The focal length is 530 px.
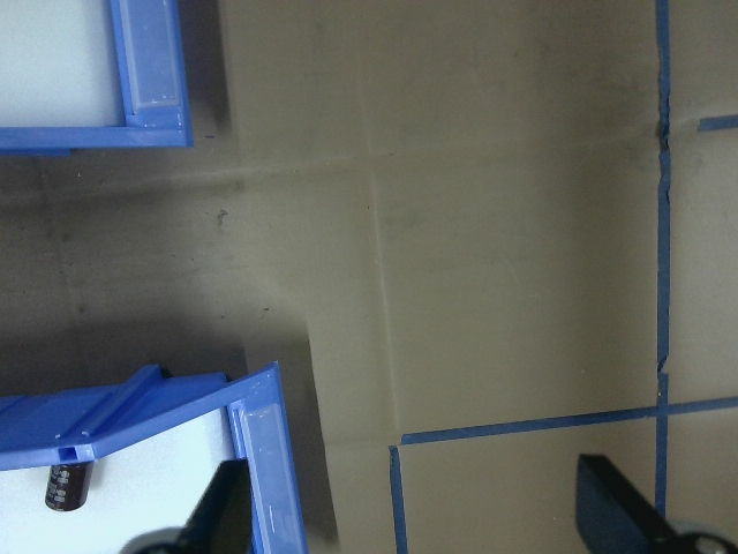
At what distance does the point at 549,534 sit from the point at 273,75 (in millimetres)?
464

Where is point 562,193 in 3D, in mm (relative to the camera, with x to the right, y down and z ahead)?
(152, -67, 429)

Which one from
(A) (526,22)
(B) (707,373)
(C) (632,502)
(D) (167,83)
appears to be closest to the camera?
(C) (632,502)

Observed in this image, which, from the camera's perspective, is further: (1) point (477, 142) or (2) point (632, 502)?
(1) point (477, 142)

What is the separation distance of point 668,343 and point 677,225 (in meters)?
0.10

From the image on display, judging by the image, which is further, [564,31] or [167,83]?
[564,31]

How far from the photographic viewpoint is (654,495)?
0.48m

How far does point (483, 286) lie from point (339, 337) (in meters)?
0.13

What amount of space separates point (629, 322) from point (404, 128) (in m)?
0.25

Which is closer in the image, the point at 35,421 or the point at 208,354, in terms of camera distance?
the point at 35,421

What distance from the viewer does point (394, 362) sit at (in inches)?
17.83

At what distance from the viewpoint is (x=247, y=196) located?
0.42 metres

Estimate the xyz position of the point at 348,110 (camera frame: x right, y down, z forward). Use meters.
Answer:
(-0.019, -0.128, 0.411)

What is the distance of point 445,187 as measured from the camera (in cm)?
42.5

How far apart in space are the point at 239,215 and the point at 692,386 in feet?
1.36

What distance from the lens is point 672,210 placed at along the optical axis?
435 millimetres

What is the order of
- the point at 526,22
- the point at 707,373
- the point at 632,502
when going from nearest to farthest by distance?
the point at 632,502
the point at 526,22
the point at 707,373

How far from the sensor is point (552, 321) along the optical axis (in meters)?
0.45

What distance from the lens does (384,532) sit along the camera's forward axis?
19.04 inches

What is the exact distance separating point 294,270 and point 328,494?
0.20 m

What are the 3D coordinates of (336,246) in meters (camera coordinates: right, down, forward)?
(-0.030, -0.024, 0.432)

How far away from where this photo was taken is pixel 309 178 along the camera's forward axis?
0.42 meters

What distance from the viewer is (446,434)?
0.47 m
